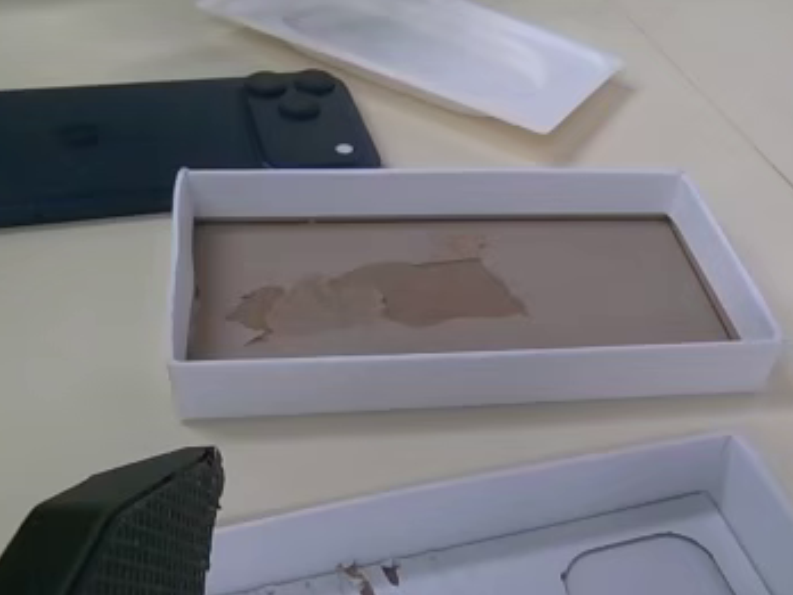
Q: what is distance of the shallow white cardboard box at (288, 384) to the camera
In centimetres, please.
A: 24.6 cm
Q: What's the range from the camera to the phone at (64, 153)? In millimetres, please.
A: 315 mm
